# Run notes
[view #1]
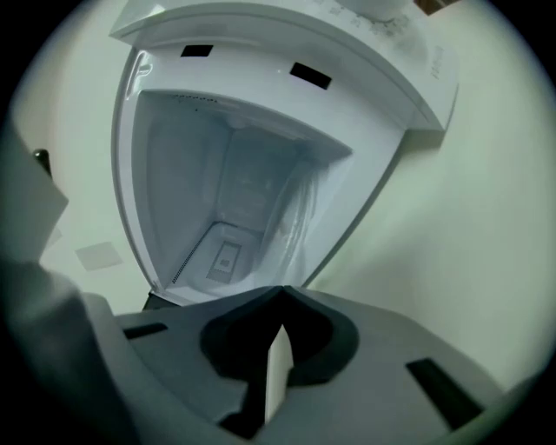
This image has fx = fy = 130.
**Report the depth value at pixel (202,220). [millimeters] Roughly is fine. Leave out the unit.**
313

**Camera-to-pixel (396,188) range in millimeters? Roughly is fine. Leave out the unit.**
83

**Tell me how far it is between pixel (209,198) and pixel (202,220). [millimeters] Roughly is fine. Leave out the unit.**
62

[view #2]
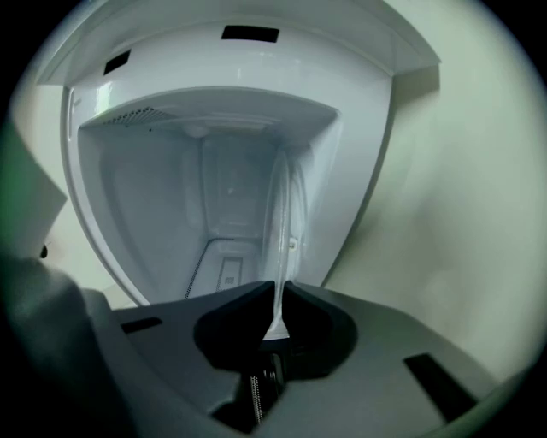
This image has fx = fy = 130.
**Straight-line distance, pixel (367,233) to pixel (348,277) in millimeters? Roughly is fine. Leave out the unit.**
44

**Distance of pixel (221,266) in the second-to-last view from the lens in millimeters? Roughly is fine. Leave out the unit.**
303

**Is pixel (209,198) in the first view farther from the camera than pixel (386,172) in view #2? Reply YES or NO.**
YES

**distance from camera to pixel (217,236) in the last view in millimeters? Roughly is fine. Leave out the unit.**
375

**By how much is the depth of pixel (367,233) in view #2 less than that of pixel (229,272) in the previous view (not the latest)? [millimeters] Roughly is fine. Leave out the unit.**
210

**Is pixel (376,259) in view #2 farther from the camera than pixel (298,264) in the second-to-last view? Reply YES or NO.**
NO

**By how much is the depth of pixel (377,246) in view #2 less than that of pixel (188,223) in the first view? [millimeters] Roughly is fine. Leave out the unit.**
166

